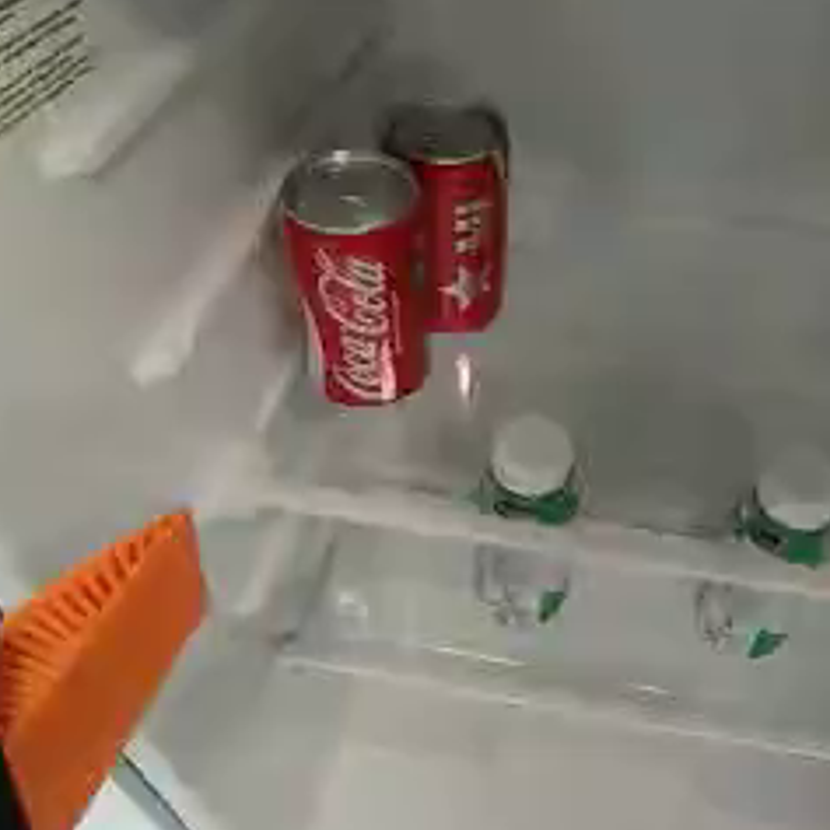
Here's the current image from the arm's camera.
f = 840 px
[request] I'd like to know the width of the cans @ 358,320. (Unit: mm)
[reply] About 51 millimeters
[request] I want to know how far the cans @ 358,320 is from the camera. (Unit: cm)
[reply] About 34.3 centimeters
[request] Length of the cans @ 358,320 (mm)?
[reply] About 113 millimeters
